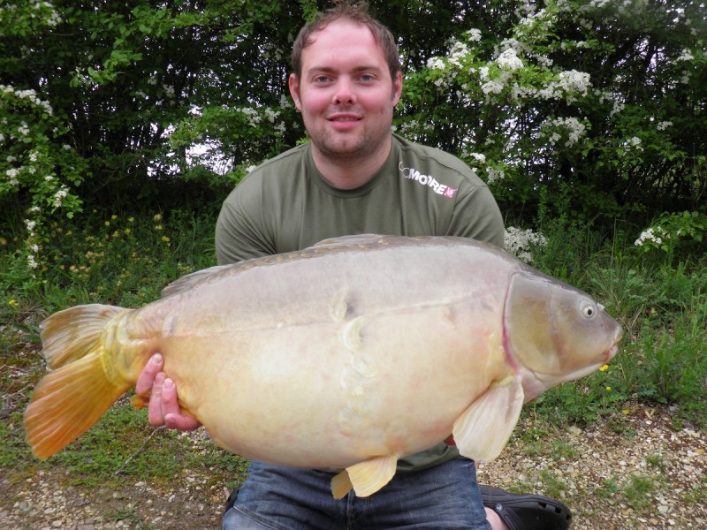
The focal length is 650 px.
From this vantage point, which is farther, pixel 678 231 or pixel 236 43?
pixel 236 43

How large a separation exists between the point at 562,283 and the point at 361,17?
109 centimetres

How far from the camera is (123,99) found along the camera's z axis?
471 cm

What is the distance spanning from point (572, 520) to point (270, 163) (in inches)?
67.3

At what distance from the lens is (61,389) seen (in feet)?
4.99

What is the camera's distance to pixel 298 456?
1437 millimetres

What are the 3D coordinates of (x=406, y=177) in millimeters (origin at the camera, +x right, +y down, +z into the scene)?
(165, -273, 2025)

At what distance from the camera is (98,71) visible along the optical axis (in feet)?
12.6

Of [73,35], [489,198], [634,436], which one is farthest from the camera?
[73,35]

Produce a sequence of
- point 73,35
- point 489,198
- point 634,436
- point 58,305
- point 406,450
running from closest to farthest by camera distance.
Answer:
point 406,450 < point 489,198 < point 634,436 < point 58,305 < point 73,35

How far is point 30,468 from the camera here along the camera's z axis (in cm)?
263

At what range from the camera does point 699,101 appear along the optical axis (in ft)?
14.6

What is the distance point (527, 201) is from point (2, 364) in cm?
346

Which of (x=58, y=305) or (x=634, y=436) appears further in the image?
(x=58, y=305)

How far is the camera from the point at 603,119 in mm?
4449

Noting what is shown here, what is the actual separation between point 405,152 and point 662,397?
1865 mm

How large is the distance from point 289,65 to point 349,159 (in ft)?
10.3

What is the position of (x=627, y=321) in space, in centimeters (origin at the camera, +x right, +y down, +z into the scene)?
(149, 31, 353)

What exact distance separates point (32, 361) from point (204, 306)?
2.33 metres

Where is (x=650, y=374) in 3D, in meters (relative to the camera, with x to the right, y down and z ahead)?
(1.41, 0.52, 3.06)

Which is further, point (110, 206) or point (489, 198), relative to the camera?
point (110, 206)

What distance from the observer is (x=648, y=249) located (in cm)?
380

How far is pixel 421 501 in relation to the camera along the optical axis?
1.88 m
